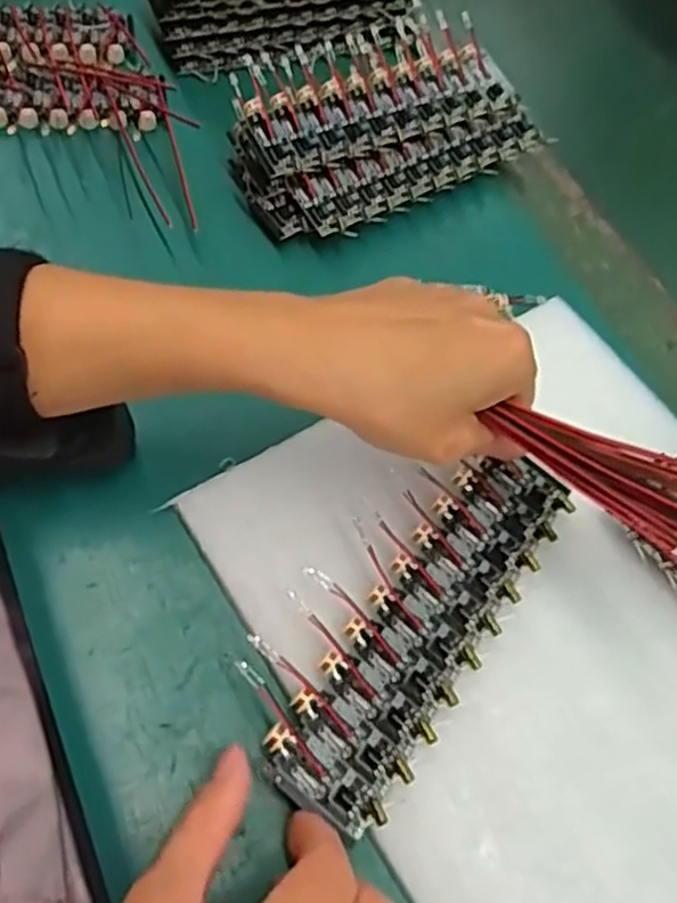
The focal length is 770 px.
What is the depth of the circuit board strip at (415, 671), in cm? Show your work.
Opposite edges: (496, 459), (288, 803)
Physical size ≈ 15.1 cm
Size in the image = √((496 - 288)² + (803 - 459)²) = 402 px
Distance from the camera = focal length · physical size / size in the image = 770 · 15.1 / 402 = 28.9 cm
